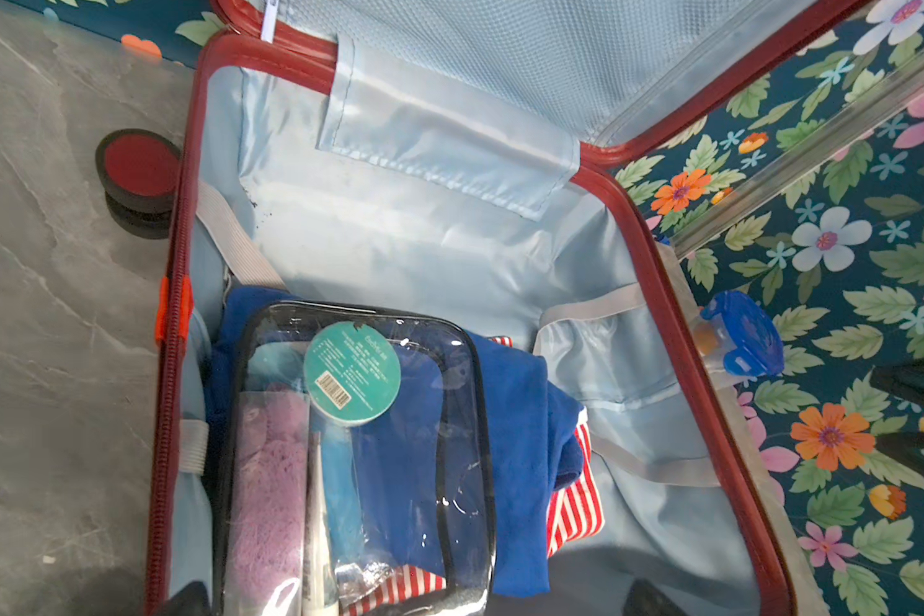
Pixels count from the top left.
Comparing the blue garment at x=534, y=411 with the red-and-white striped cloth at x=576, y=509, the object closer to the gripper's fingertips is the blue garment.
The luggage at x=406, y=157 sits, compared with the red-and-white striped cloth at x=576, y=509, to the left in the photo.
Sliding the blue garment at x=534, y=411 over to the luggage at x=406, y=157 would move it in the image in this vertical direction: up.
